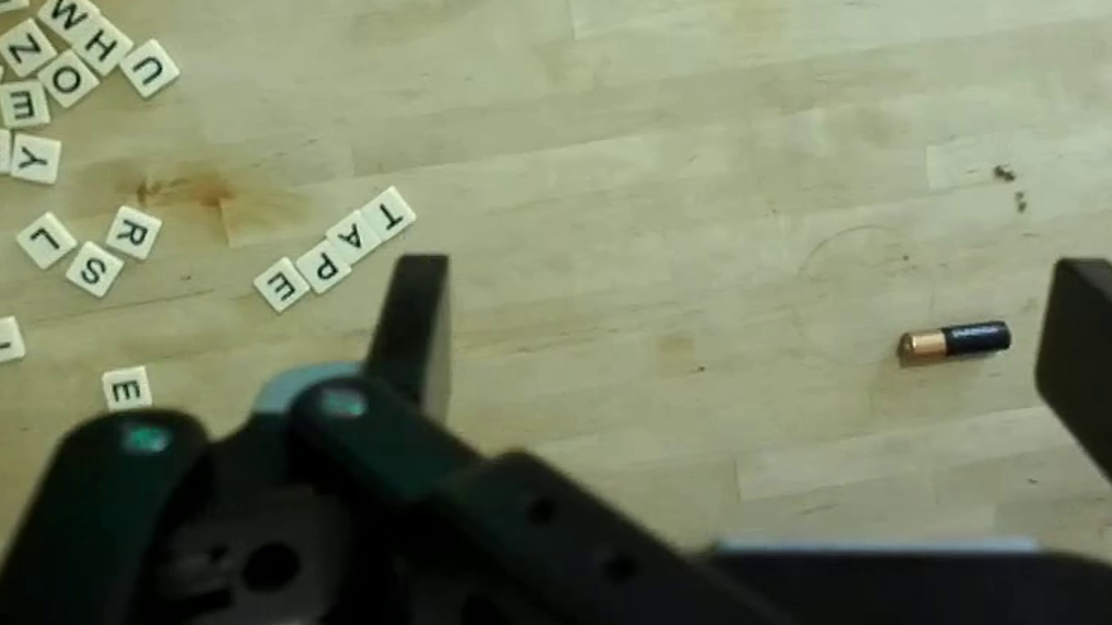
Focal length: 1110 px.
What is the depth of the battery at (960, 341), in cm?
52.1
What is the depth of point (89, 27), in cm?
46.8
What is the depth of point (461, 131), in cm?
49.3
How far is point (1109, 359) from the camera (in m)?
0.142
